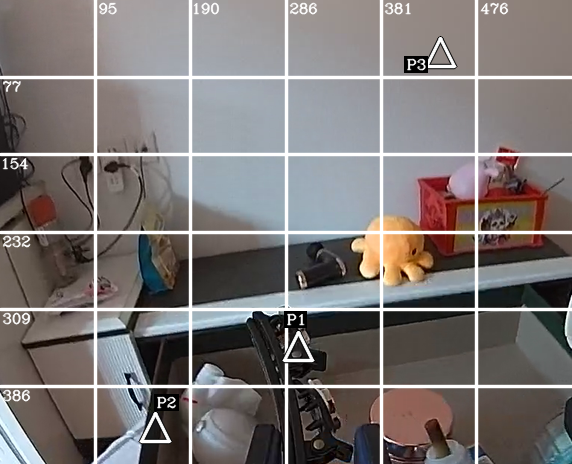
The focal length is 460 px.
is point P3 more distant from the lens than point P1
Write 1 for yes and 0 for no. 1
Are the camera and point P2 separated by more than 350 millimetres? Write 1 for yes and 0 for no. 0
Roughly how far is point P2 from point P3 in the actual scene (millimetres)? 1234 millimetres.
